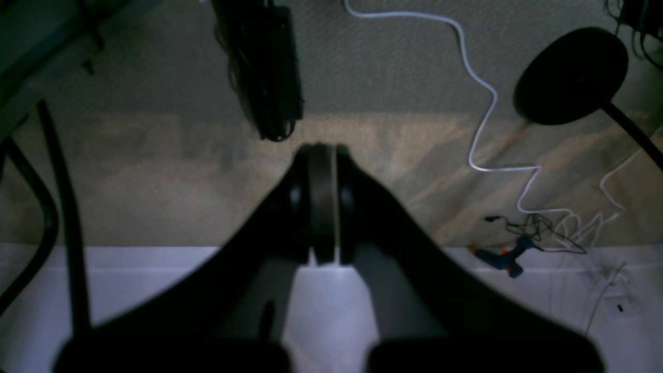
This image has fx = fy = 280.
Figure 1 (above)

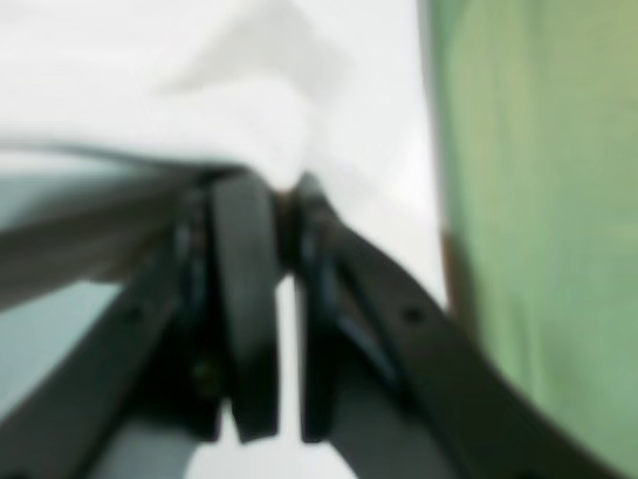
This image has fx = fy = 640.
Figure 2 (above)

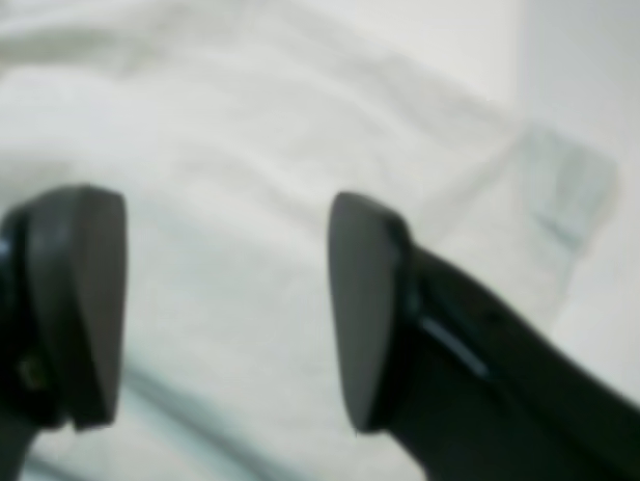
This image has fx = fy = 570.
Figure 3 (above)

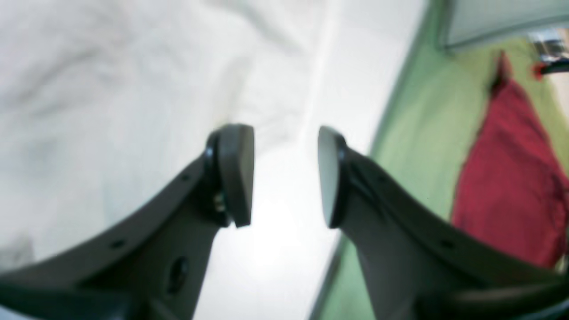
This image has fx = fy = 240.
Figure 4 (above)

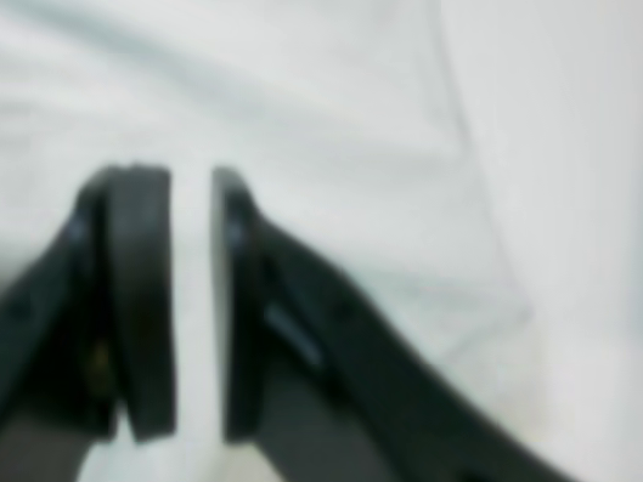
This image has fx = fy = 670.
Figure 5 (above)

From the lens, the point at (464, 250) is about 8.4 in away.
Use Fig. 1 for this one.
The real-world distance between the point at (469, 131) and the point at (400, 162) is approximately 7.3 in.
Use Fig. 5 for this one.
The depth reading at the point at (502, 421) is 7.8 in.
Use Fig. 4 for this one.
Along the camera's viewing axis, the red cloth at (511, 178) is 18.2 in out.
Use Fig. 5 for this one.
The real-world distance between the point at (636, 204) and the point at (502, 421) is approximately 3.7 in.
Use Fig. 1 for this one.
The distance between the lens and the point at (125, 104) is 23.9 in.
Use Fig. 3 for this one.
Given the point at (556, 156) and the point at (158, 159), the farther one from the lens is the point at (556, 156).
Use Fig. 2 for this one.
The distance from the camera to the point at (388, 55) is 12.0 in.
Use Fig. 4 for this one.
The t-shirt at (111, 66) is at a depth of 6.3 in.
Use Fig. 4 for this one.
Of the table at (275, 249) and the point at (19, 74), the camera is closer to the point at (19, 74).
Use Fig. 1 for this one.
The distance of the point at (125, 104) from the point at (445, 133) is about 28.7 in.
